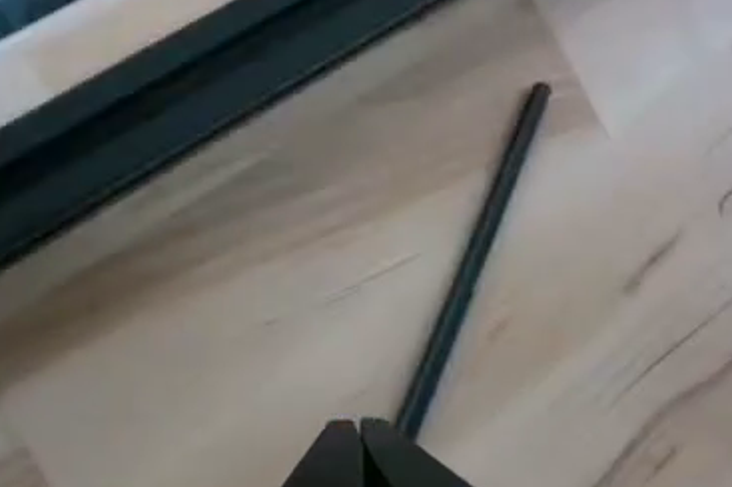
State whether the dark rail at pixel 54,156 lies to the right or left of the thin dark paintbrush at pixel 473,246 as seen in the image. left
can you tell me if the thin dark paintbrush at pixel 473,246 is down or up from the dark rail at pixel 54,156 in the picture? down
